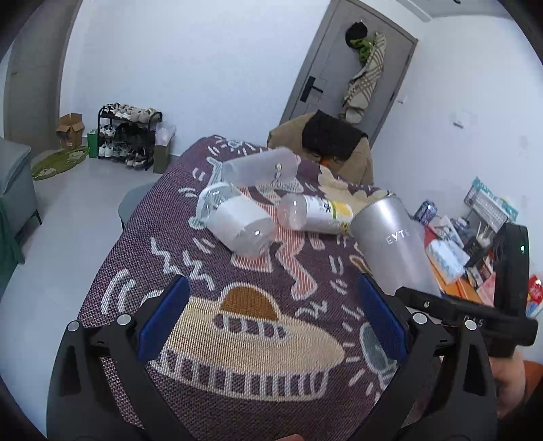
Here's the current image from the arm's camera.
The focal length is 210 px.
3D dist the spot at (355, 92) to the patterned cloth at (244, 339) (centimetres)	177.3
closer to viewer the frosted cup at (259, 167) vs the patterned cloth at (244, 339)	patterned cloth
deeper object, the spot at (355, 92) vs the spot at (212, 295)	spot at (355, 92)
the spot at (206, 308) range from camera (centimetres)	20.4
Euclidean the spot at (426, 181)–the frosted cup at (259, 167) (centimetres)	125.4
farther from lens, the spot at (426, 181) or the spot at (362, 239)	spot at (426, 181)
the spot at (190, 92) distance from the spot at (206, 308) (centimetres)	178.8
